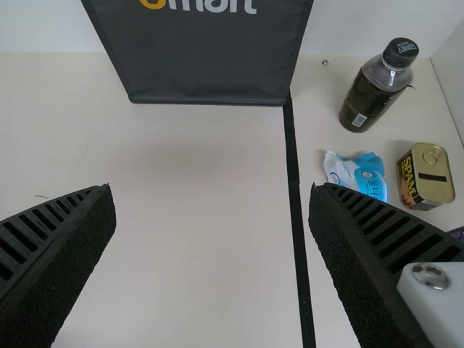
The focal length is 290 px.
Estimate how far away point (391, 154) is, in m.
0.511
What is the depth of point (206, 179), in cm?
47.9
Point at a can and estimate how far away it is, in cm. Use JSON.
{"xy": [426, 177], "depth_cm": 44.2}
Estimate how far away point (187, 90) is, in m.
0.522
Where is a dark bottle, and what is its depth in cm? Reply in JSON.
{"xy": [373, 91], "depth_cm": 43.5}
